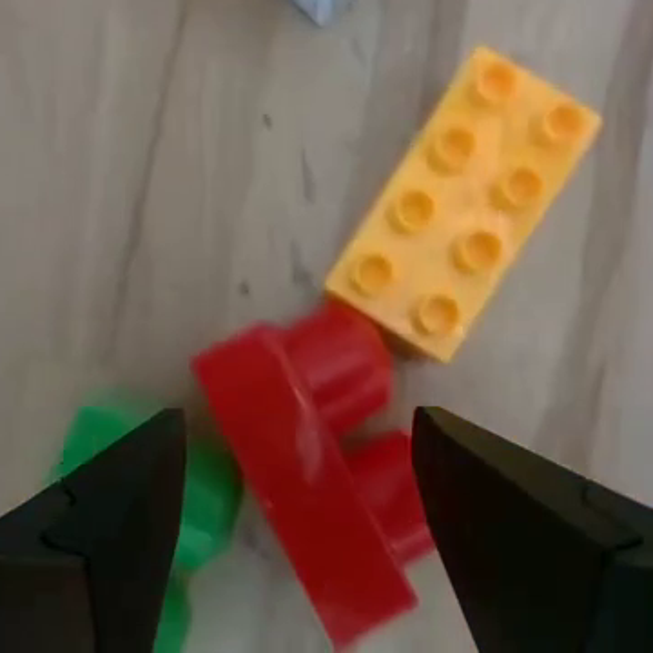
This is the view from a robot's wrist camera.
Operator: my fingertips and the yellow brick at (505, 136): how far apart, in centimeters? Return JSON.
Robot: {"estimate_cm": 7.7}
